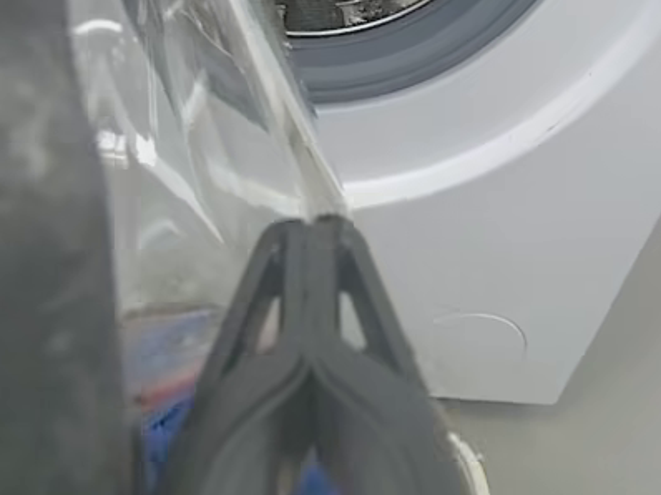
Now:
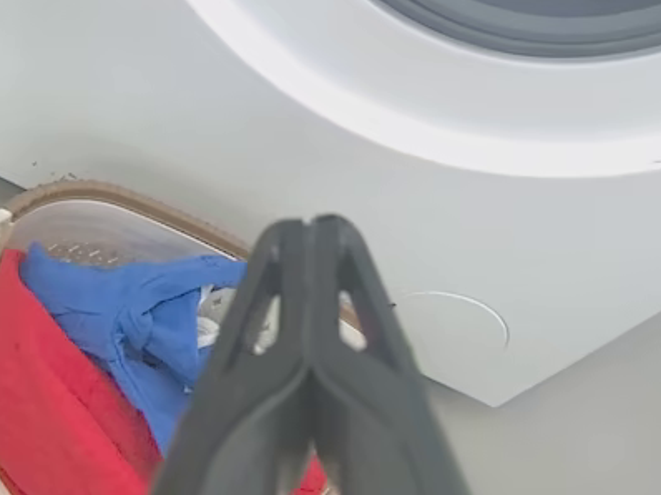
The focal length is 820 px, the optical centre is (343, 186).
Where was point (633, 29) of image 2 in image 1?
[468, 33]
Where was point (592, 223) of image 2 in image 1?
[528, 205]
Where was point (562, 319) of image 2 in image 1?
[558, 299]
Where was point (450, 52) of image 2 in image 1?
[335, 115]
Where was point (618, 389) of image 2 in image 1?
out of view
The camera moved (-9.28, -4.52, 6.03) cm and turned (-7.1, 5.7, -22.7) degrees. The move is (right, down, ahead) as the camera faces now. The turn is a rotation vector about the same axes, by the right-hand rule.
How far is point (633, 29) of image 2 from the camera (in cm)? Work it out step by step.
Same point in image 1: (468, 33)
Lens distortion: small
Without the rotation = (468, 33) rotated by (7.1, -5.7, 22.7) degrees = (460, -24)
Shift in x = 460 - 633 = -173 px
Pixels from centre = 460 - 343 = 117 px
Depth = (focal length * move right - pixels from centre * move ahead) / shift = (820 * (-9.28) - 117 * 6.03) / (-173) = (-7609.6 - 705.51) / (-173) = -8315.11 / (-173) = 48.1 cm
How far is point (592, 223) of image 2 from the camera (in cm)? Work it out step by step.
Same point in image 1: (528, 205)
Lens distortion: small
Without the rotation = (528, 205) rotated by (7.1, -5.7, 22.7) degrees = (444, 159)
Shift in x = 444 - 592 = -148 px
Pixels from centre = 444 - 343 = 101 px
Depth = (focal length * move right - pixels from centre * move ahead) / shift = (820 * (-9.28) - 101 * 6.03) / (-148) = (-7609.6 - 609.03) / (-148) = -8218.63 / (-148) = 55.5 cm
